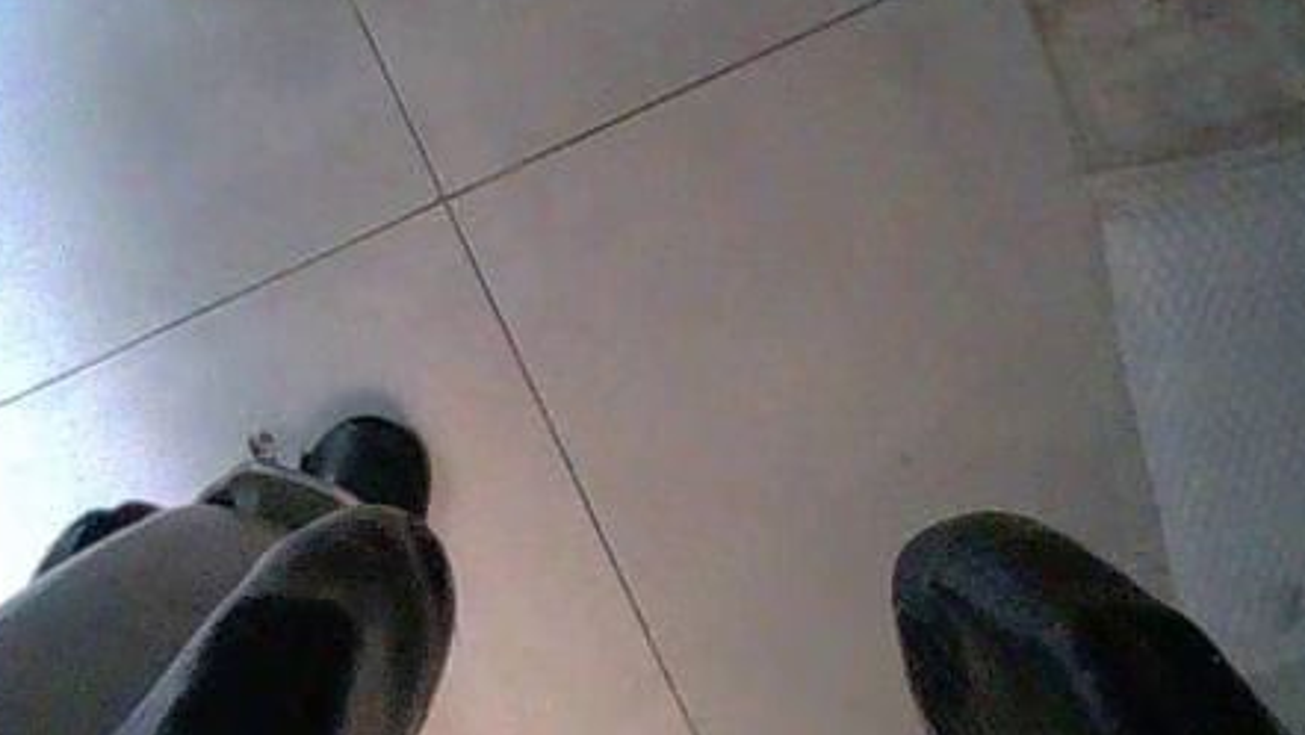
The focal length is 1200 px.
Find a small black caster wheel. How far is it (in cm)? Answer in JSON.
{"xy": [376, 459], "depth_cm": 60.3}
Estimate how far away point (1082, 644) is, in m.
0.074
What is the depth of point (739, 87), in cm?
63.1
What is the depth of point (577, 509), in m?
0.643
